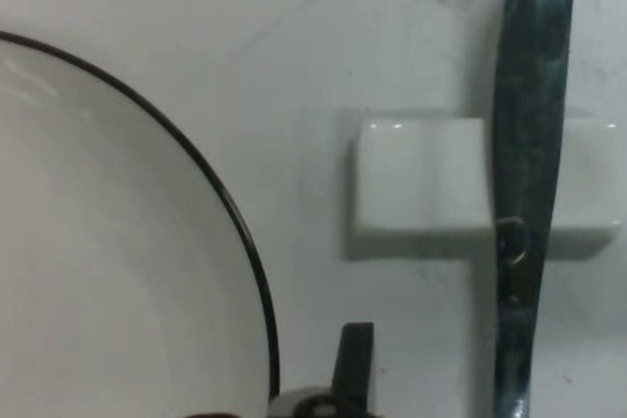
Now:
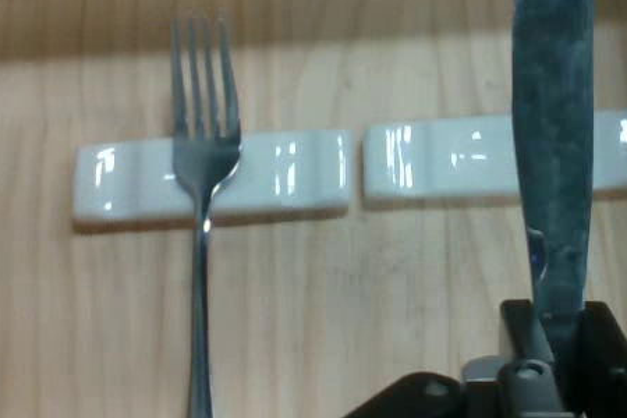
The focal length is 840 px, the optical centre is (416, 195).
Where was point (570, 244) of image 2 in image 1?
moved
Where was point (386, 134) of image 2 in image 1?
out of view
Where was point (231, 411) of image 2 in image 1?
out of view
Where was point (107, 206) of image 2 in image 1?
out of view
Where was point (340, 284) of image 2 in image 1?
out of view
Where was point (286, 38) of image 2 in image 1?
out of view
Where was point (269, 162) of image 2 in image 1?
out of view
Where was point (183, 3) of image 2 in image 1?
out of view
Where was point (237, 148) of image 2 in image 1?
out of view
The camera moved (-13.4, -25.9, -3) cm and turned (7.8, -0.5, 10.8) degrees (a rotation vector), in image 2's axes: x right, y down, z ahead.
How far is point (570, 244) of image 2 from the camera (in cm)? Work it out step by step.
Match in image 1: it moved, so can't triangulate
Depth ≈ 17.5 cm
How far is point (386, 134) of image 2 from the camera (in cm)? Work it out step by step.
Match in image 1: out of view, so can't triangulate
Depth ≈ 35.0 cm
